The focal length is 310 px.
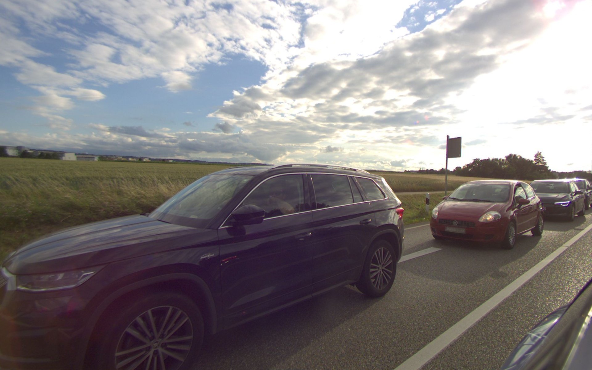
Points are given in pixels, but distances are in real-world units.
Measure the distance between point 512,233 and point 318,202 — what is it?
18.0 ft

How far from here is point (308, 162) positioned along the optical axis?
11.5ft

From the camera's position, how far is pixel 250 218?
154 inches

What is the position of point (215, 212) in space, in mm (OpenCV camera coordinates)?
(-1030, 406, 4150)

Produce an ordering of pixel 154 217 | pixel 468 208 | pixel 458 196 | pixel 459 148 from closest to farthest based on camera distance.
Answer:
pixel 154 217 < pixel 468 208 < pixel 458 196 < pixel 459 148

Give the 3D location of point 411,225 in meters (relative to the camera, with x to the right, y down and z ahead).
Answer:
(3.82, 1.37, 9.78)

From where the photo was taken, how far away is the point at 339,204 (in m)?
3.35

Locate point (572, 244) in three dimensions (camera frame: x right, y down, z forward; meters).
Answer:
(6.22, 1.35, 6.80)

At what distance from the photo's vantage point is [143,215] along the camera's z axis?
10.1 ft

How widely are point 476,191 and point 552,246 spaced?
2.28 m

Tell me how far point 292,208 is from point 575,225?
35.6 ft

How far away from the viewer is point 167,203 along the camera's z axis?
136 inches

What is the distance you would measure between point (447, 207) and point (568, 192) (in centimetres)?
748

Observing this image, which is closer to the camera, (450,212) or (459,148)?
(450,212)

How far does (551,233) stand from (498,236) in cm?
314

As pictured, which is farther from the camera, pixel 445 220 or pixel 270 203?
pixel 445 220

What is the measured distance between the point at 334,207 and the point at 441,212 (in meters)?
4.68

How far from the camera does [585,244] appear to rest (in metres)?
6.80

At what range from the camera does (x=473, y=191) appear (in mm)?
8782

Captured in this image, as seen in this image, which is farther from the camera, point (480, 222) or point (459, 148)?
point (459, 148)

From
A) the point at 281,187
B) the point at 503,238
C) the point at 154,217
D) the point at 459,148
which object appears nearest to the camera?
the point at 154,217

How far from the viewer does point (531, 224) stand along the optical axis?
7.18 meters

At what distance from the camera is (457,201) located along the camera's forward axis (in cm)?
724
